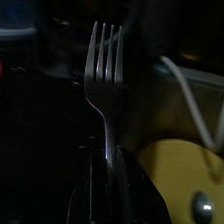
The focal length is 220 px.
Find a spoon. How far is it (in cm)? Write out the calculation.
Position in the image: (202, 206)
Endpoints: (192, 217), (212, 217)
Apparent span = 212 - 192 = 20 px
True span ≈ 3.6 cm
Depth = focal length · true span / apparent span = 220 · 3.6 / 20 = 39.6 cm
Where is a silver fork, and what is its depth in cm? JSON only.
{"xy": [109, 70], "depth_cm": 14.0}
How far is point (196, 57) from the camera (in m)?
0.460
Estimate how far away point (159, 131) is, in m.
0.490
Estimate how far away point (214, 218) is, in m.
0.389
